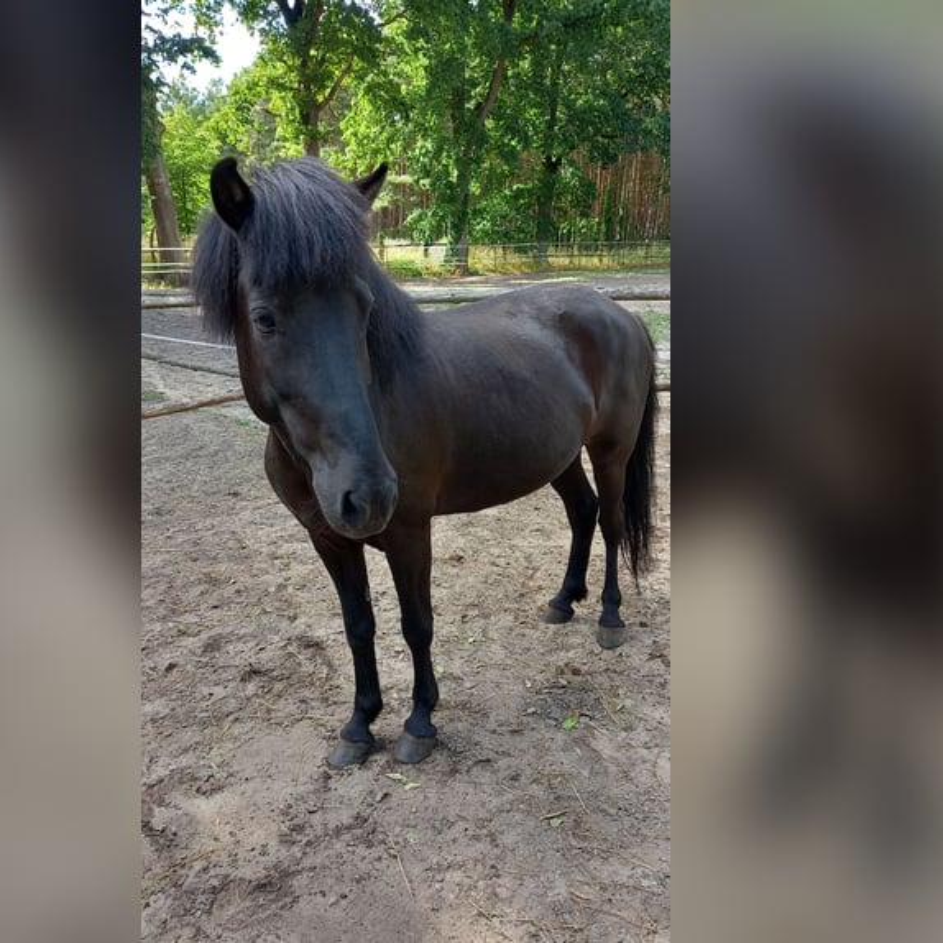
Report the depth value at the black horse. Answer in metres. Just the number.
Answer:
2.44
